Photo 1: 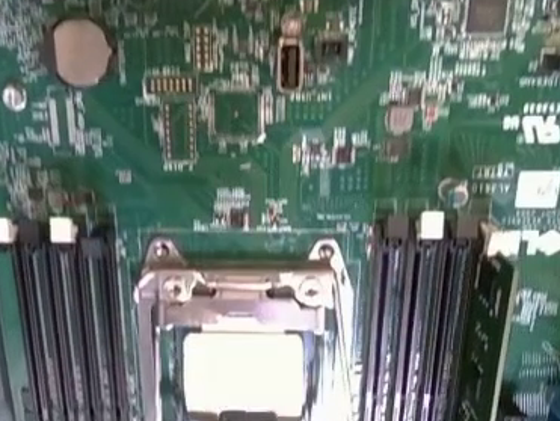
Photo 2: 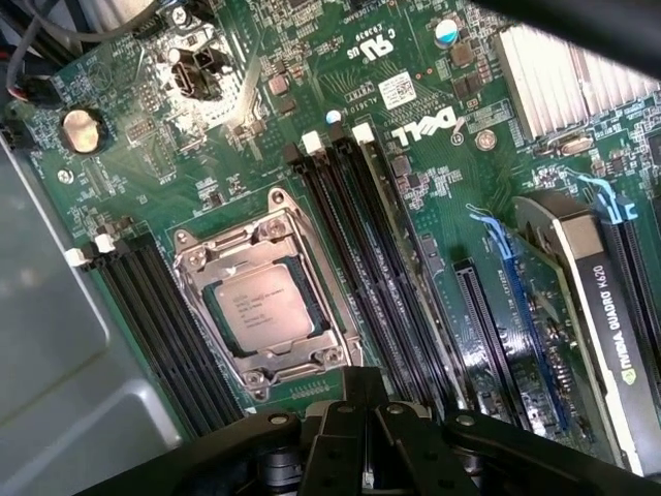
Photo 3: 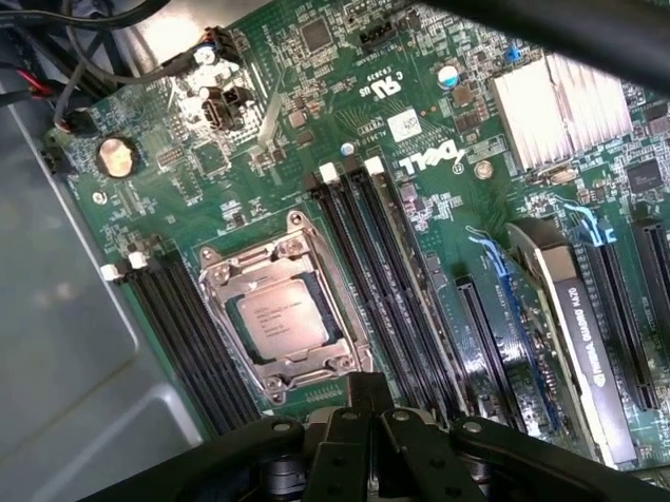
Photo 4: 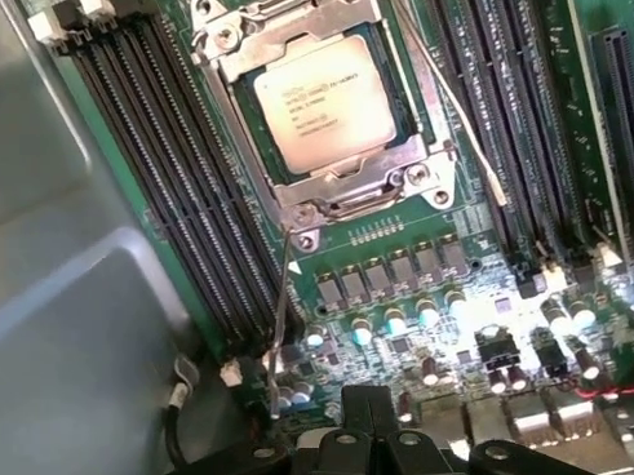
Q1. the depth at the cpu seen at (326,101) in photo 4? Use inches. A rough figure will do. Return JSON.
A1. {"estimate_in": 7}

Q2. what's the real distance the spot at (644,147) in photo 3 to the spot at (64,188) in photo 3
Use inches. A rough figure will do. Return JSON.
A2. {"estimate_in": 12}

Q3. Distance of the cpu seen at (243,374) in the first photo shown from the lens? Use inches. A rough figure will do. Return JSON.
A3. {"estimate_in": 8}

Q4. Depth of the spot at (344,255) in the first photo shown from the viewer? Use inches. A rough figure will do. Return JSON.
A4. {"estimate_in": 8}

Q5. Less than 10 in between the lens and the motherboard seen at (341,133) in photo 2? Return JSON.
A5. {"estimate": true}

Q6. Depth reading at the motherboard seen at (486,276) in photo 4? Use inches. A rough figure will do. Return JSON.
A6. {"estimate_in": 8}

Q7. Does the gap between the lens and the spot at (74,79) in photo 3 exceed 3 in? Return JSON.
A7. {"estimate": true}

